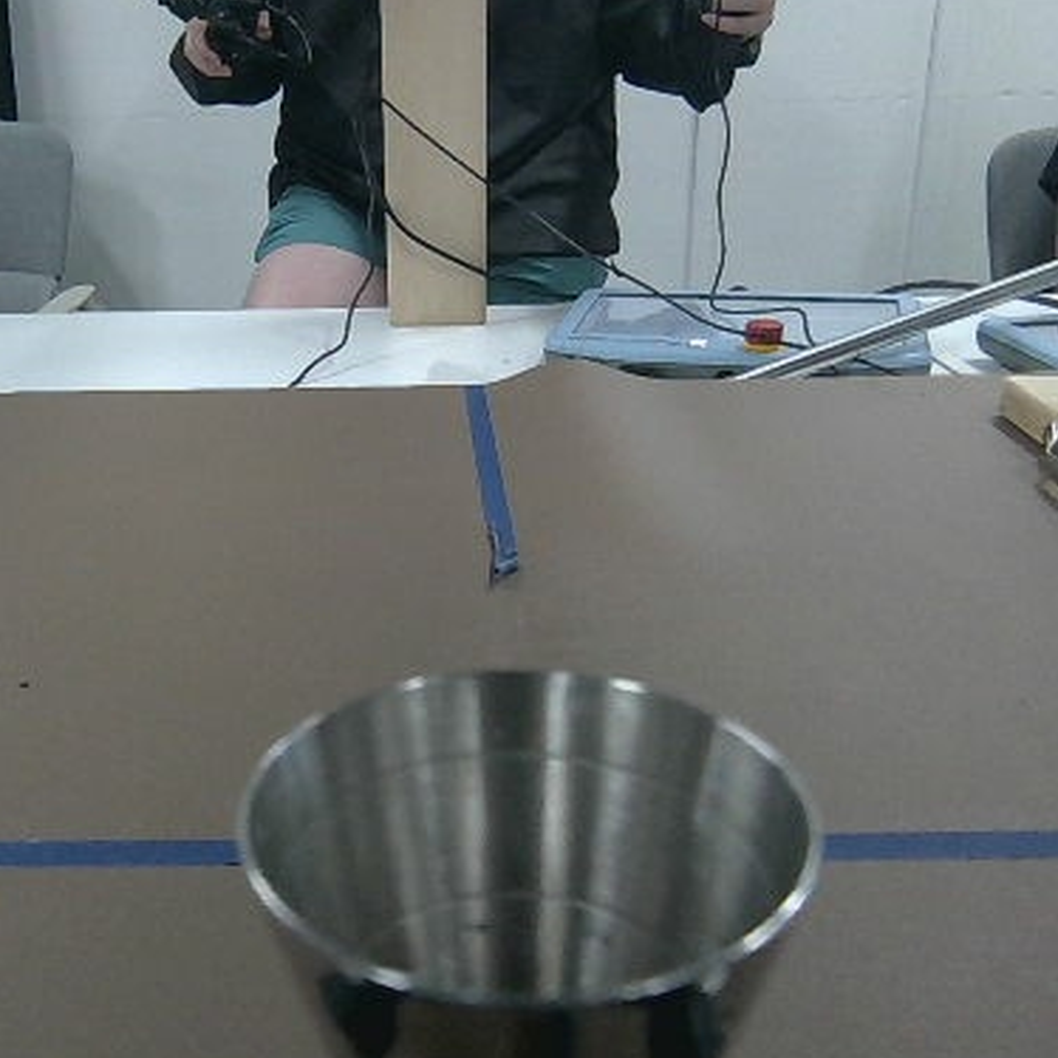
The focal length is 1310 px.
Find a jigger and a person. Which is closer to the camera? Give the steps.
Jigger: at (527, 900), depth ≈ 14.2 cm
Person: at (553, 26), depth ≈ 151.0 cm
Compare the depths: 14.2 < 151.0
Answer: jigger
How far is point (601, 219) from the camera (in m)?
1.657
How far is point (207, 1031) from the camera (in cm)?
25.2
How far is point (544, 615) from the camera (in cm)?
41.8
